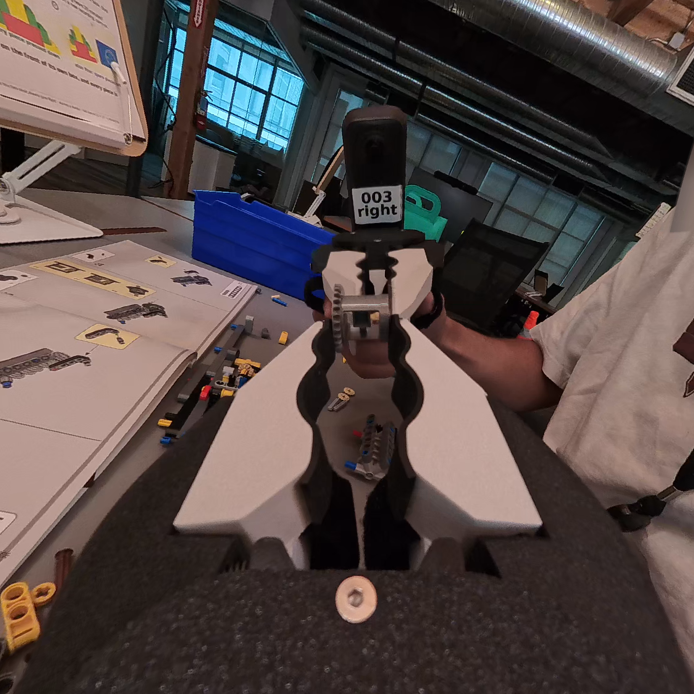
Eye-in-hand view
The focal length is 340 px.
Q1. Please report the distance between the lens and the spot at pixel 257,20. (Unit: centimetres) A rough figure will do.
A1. Around 492 centimeters

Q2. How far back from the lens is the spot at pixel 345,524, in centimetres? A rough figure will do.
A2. Around 22 centimeters

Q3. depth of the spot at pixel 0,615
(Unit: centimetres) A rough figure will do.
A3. Around 13 centimeters

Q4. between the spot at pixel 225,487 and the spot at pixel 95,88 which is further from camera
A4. The spot at pixel 95,88

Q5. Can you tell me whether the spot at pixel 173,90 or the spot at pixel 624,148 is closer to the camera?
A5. The spot at pixel 624,148

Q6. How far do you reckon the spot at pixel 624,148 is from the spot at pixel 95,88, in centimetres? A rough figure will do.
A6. Around 606 centimeters

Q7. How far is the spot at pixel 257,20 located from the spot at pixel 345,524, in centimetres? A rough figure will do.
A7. Around 664 centimeters

